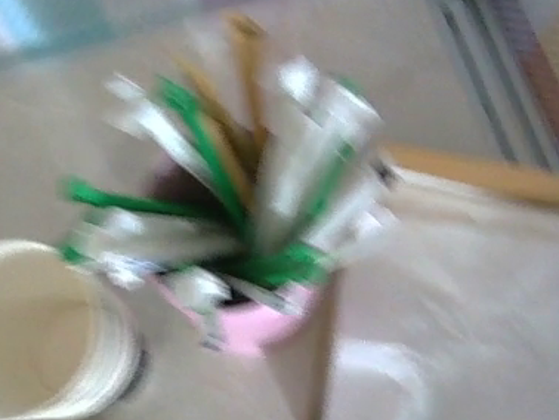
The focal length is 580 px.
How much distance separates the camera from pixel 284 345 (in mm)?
432

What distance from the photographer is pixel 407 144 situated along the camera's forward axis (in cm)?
49.3

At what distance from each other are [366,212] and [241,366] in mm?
213

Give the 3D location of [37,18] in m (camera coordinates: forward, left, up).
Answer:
(0.520, 0.218, 0.173)

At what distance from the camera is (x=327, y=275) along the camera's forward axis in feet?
1.477

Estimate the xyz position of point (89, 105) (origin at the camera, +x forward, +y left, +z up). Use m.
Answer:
(0.511, 0.169, 0.092)

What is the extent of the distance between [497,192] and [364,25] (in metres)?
0.193

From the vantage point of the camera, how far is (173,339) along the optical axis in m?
0.434

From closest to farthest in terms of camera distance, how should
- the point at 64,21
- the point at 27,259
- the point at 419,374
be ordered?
the point at 27,259
the point at 419,374
the point at 64,21

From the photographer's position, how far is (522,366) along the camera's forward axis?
1.317 ft

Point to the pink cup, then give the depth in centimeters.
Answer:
(249,309), 29.5 centimeters

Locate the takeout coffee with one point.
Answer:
(24, 334)

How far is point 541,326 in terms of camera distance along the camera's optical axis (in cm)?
41.2

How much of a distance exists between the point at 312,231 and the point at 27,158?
0.316 m

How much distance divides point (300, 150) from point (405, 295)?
7.39 inches

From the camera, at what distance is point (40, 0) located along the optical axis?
506 millimetres

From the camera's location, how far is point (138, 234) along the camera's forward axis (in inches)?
10.18

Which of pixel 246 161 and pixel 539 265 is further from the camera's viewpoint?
pixel 539 265
